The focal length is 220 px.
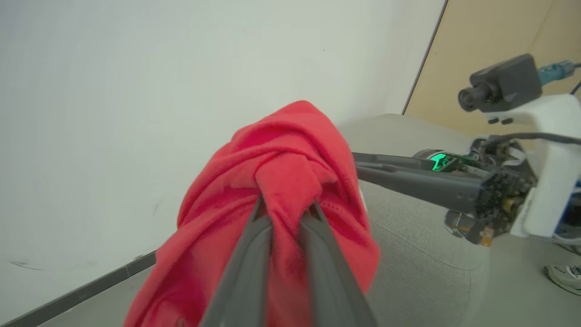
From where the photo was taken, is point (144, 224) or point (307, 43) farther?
point (307, 43)

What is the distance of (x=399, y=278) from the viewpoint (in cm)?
37.5

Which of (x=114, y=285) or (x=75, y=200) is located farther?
(x=114, y=285)

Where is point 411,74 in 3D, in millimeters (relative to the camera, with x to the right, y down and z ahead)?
(872, -595, 1607)

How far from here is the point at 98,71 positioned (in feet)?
1.132

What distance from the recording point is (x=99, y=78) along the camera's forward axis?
34.9 centimetres

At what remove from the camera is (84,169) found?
38.6cm

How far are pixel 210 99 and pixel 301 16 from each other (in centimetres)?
34.1

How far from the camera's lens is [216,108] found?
538mm

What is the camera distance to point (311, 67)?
732mm

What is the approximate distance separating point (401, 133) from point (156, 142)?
0.778 meters

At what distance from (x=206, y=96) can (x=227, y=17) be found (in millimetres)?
173

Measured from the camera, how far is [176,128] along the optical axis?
0.485 meters

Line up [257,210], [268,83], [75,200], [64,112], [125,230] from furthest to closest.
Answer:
1. [268,83]
2. [125,230]
3. [75,200]
4. [64,112]
5. [257,210]

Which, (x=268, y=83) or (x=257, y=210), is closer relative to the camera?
(x=257, y=210)

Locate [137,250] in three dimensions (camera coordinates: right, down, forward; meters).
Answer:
(-0.380, 0.233, 0.539)

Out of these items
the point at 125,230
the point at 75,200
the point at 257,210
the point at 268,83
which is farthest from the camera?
the point at 268,83

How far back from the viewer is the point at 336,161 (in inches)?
3.82

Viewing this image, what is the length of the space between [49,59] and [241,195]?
1.350 feet

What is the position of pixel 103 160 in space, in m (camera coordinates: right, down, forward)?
(-0.349, 0.007, 0.403)

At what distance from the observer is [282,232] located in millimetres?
79

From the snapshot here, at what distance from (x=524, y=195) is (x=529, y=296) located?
957 mm

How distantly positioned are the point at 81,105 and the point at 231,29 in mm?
316
